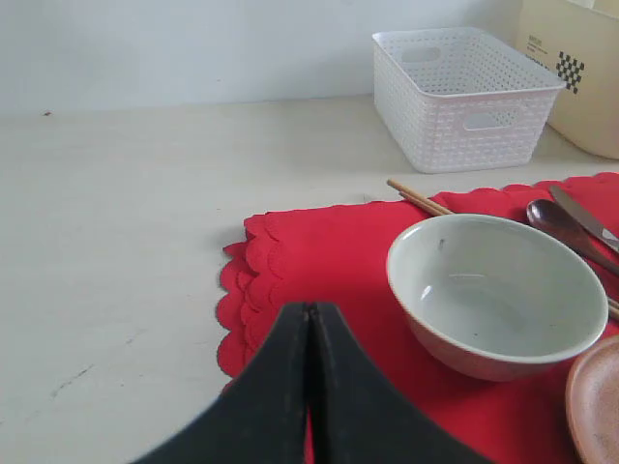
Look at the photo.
how far from the red cloth at column 319, row 253 are the gripper tips right now
27.1 centimeters.
